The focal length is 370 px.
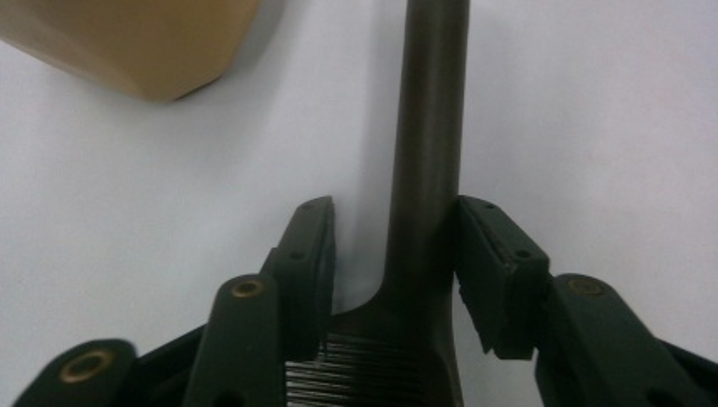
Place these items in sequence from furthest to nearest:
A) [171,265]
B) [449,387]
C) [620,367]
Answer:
[171,265], [449,387], [620,367]

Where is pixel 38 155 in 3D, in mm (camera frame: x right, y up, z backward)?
(-99, 15, -112)

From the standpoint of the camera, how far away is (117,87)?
3.97 inches

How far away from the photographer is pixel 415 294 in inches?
3.38

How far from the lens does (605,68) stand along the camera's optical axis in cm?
12.3

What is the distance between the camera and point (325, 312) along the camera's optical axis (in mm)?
75

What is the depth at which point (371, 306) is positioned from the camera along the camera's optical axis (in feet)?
0.288

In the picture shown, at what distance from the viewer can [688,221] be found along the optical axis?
0.381 feet

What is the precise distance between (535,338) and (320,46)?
0.104m

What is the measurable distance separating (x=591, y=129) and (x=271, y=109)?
104mm

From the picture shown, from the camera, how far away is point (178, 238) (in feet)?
0.362

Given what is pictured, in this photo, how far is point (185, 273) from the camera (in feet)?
0.357

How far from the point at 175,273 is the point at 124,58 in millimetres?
60

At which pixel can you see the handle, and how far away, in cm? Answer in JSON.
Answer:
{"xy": [432, 102], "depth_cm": 8.8}

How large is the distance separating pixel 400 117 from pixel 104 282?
9.8 centimetres

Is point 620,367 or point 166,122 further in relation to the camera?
point 166,122

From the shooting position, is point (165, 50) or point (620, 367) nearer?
point (620, 367)

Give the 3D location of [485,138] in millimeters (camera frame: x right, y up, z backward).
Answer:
(40, 21, -118)
